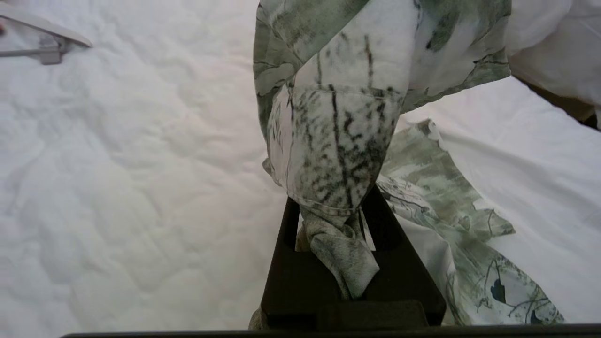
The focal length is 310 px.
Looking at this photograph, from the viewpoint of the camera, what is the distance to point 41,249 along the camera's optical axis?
0.356m

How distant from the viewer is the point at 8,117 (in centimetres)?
44.4

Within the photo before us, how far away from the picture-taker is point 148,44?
1.684 feet

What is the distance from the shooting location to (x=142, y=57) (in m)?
0.499

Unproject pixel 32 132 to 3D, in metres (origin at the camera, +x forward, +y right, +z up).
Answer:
(0.432, -0.386, 0.058)

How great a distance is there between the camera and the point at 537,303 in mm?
261

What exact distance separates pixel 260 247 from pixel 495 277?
23.8 centimetres

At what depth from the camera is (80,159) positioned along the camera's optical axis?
0.411m

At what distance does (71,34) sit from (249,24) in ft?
0.970

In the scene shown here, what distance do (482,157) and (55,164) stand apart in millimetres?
588

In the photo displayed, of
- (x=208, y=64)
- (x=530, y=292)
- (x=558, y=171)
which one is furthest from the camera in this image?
(x=208, y=64)

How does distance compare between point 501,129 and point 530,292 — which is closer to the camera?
point 530,292

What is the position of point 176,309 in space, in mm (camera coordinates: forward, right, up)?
(315, -130, -142)

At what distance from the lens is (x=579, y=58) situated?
905 mm

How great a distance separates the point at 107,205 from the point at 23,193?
122 millimetres

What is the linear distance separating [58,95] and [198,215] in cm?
31.5

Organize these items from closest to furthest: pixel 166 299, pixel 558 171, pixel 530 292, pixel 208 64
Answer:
pixel 530 292
pixel 166 299
pixel 558 171
pixel 208 64

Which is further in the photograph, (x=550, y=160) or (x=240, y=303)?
(x=550, y=160)

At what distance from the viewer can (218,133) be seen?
43.1cm

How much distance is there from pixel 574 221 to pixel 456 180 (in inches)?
7.24

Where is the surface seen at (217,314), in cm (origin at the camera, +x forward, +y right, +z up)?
(31.6, -8.8, -14.7)

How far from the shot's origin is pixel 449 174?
0.324m

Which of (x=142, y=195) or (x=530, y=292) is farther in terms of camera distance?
(x=142, y=195)
